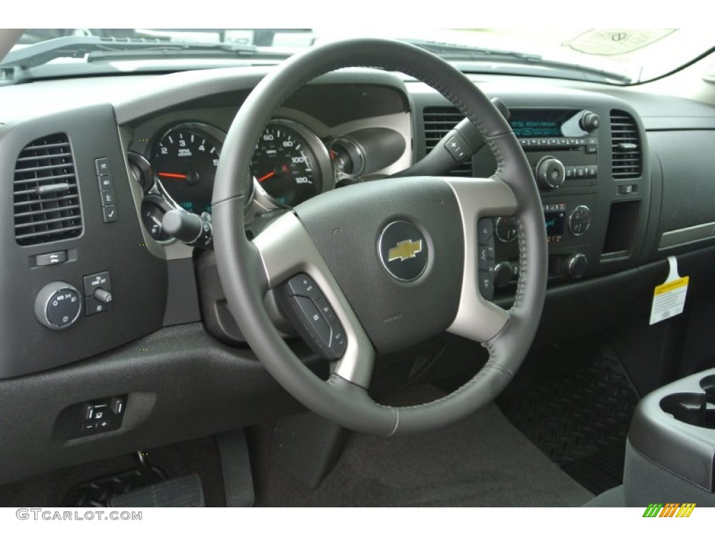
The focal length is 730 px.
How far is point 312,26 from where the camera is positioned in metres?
1.44

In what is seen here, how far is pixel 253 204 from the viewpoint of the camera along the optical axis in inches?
54.6

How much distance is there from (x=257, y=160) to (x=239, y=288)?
49cm

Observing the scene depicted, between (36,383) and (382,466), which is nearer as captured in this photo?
(36,383)

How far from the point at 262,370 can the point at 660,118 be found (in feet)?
4.91

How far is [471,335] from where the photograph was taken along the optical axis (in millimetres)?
1274

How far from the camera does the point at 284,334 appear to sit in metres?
1.31

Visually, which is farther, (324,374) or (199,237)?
(324,374)

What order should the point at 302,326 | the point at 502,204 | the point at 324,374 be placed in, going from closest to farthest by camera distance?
1. the point at 302,326
2. the point at 502,204
3. the point at 324,374

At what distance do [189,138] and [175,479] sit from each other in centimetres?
95

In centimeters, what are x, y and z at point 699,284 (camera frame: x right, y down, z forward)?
(108, 5, 230)

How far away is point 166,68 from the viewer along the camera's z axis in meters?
1.65

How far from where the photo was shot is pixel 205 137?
4.52ft

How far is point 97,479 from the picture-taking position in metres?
1.86

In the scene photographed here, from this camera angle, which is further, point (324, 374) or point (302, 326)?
point (324, 374)

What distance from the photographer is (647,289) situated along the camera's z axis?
2.15 meters

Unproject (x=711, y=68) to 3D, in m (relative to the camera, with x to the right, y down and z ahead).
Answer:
(1.15, -0.65, 2.38)

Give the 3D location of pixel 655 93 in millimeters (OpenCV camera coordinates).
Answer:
(1001, -585, 2457)

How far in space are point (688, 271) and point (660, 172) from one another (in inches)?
14.6

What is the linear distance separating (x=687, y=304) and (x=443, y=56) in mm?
1122

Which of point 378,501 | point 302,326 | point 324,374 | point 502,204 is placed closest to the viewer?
point 302,326

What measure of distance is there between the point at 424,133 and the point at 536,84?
69 cm

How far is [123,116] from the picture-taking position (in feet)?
4.05
